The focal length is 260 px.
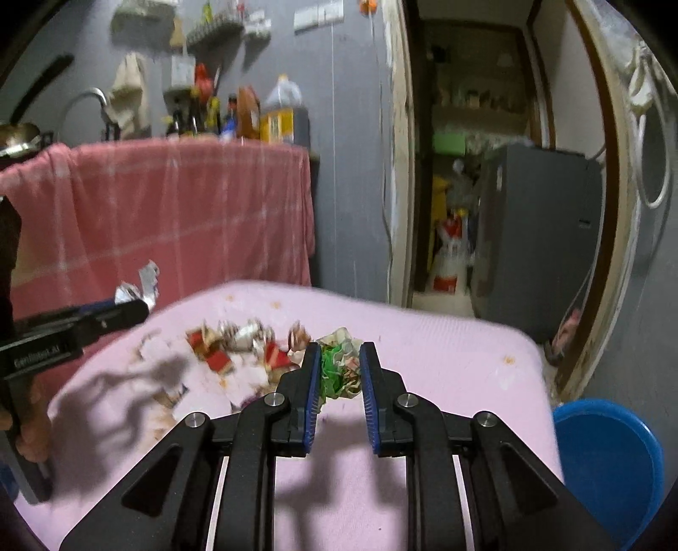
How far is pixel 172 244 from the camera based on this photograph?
32.6 centimetres

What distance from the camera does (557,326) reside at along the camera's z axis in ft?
2.749

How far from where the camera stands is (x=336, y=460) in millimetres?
128

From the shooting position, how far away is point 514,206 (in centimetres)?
78.2

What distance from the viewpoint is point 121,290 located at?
0.152 metres

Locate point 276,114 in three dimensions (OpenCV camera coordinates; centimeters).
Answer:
(-16.2, -45.2, 58.3)

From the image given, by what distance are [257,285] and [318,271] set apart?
0.424 metres

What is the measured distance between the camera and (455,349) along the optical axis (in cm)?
23.0

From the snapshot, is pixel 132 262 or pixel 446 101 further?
pixel 446 101

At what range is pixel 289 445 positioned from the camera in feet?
0.204

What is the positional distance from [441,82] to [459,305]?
158.2cm

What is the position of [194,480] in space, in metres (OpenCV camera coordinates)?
(-0.034, 0.048, 0.042)

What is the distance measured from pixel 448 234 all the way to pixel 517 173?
2.303 feet

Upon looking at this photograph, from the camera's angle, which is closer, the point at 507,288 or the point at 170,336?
the point at 170,336

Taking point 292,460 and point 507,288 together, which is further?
point 507,288

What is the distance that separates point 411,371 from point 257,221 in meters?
0.405

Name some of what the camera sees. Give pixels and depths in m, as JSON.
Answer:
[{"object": "pink checked cloth", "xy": [191, 212], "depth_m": 0.344}, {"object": "large jug", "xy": [282, 110], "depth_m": 0.575}]

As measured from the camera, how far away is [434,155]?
143.7 centimetres
